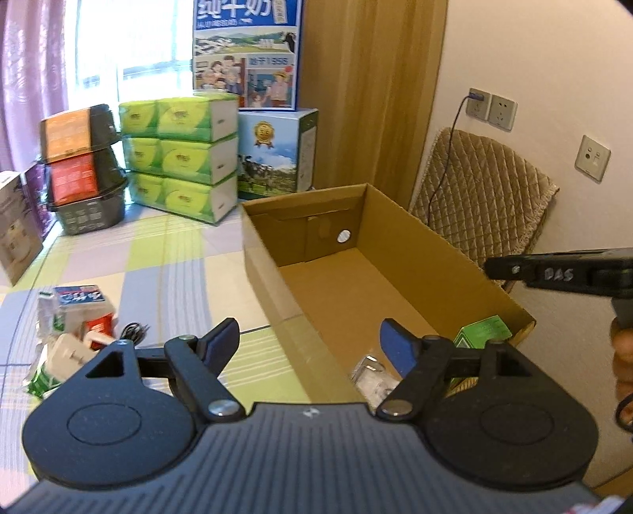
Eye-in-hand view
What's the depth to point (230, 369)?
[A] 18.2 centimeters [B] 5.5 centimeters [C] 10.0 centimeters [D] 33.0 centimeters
D
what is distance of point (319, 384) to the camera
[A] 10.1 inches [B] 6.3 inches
A
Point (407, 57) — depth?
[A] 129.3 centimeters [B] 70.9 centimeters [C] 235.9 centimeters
B
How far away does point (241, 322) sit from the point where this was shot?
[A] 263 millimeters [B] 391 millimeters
B
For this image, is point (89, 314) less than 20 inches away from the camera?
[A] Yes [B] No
A
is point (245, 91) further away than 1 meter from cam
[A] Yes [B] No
B
